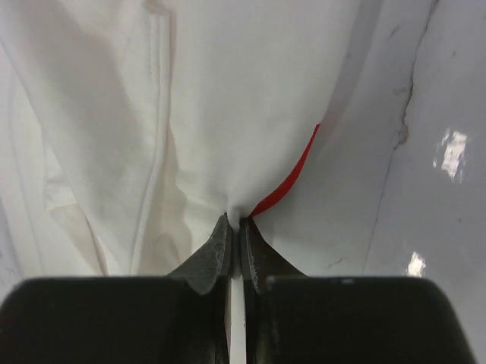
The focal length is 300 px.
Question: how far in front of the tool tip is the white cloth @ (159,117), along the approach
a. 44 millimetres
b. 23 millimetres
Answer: a

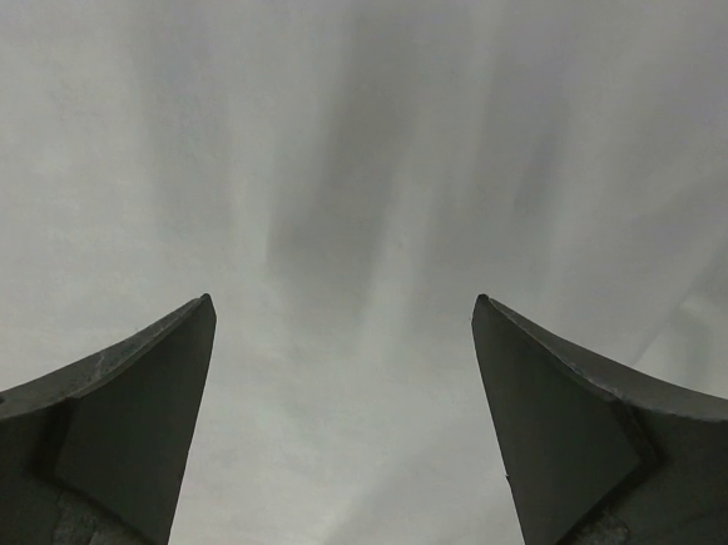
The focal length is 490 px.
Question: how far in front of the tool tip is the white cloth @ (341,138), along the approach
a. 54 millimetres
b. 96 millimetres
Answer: a

